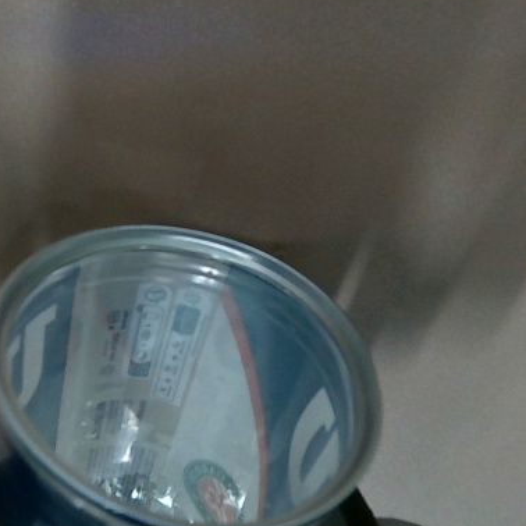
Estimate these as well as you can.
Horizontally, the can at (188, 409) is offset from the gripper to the right.
